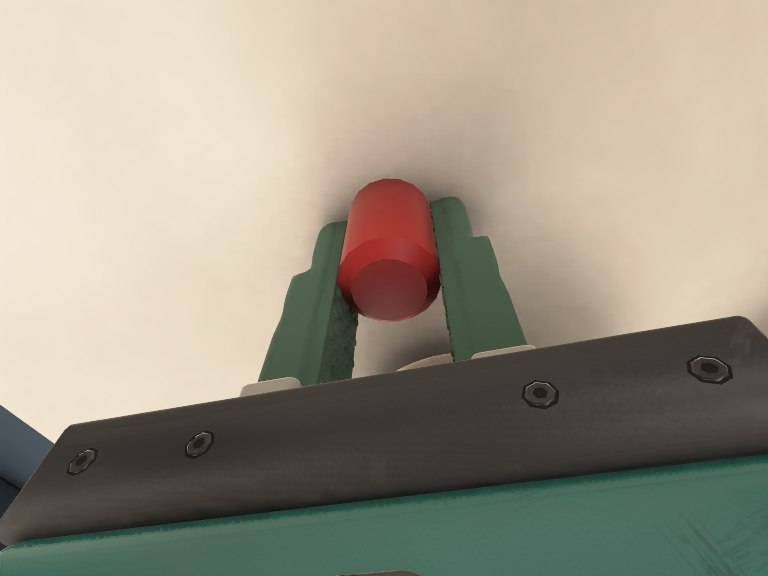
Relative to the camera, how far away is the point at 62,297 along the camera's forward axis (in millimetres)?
171

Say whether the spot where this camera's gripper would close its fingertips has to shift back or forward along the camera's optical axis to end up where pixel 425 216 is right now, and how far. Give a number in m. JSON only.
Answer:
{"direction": "back", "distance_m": 0.023}

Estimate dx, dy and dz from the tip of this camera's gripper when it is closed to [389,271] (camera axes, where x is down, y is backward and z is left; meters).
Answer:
(0.014, 0.042, 0.002)

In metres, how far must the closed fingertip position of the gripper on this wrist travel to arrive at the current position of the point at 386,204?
0.03

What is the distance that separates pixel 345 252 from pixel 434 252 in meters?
0.02

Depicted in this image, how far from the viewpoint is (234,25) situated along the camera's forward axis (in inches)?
4.54

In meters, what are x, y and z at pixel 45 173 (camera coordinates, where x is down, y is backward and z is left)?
(-0.037, -0.141, 0.109)

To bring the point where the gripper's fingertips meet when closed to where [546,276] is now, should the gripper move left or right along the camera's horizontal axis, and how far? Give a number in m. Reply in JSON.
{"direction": "right", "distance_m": 0.056}

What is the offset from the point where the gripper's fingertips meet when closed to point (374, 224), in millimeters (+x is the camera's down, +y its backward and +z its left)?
(2, 36, 6)

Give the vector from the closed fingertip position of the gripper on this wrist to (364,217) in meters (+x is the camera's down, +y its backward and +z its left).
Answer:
(-0.001, 0.030, 0.009)

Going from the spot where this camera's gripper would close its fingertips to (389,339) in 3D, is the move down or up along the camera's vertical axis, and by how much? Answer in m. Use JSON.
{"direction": "down", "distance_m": 0.040}

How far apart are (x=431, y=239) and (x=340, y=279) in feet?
0.09

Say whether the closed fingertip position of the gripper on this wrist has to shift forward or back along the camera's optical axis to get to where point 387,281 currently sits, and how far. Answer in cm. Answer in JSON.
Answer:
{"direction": "back", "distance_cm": 4.0}

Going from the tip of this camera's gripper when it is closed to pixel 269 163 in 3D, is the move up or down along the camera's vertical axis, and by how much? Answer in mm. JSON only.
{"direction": "up", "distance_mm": 21}

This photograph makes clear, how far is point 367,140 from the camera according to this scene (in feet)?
0.43

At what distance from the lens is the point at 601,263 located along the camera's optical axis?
15.7 cm

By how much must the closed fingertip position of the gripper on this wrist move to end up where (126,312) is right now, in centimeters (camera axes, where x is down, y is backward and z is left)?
(2.8, -2.3, 10.7)

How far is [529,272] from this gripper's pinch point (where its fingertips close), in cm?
5.2

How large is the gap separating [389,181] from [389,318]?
1.81 inches

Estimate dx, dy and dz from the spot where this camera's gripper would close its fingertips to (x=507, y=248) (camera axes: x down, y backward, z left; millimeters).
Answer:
(4, -2, -40)
